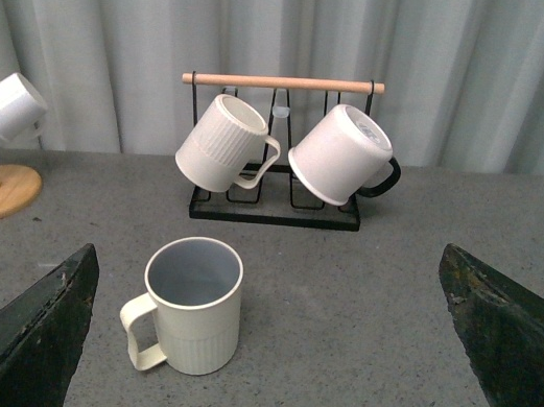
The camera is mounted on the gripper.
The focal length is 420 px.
Any idea how wide the cup at (194, 308) is? Measure in m. Number only.
0.09
What's the z-distance of the cup at (194, 308) from the camera? Measure in m. Number only.
0.32
